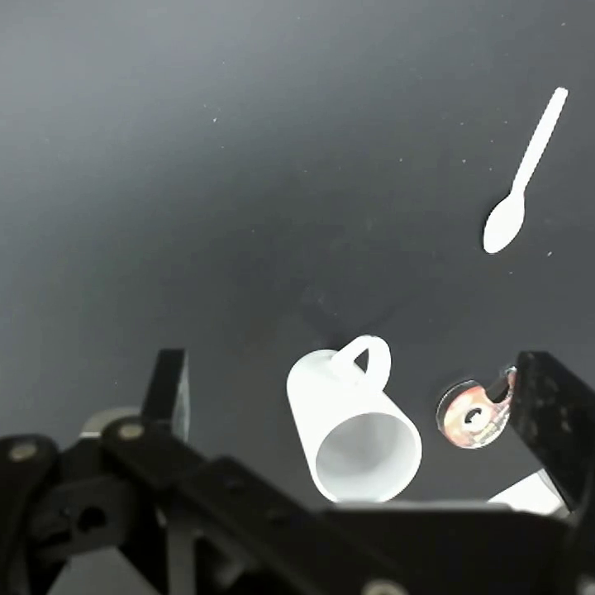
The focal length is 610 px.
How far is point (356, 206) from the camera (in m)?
0.52
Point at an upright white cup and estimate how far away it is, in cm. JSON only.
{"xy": [323, 405], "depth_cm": 46.5}
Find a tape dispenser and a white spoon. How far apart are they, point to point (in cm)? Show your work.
Tape dispenser: pixel (456, 422), depth ≈ 58.8 cm
White spoon: pixel (520, 182), depth ≈ 53.1 cm
Gap across the image ≈ 22.5 cm
Depth gap = 58.8 − 53.1 = 5.7 cm
Straight-line distance = √(gap across the image² + depth gap²) = √(22.5² + 5.7²) = 23.2 cm
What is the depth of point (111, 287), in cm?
51.7
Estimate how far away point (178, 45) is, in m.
0.46
